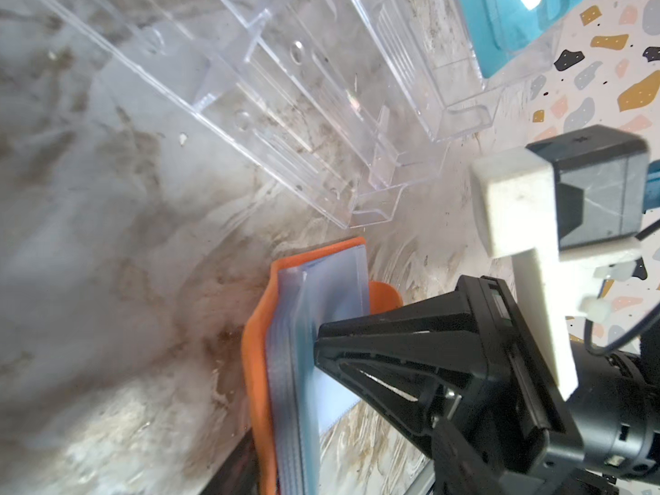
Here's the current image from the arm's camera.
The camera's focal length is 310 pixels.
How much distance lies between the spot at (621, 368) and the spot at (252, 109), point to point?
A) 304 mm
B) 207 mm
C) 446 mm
B
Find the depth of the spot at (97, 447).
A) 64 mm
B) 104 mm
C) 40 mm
B
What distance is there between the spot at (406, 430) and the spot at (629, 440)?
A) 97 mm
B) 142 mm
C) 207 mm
A
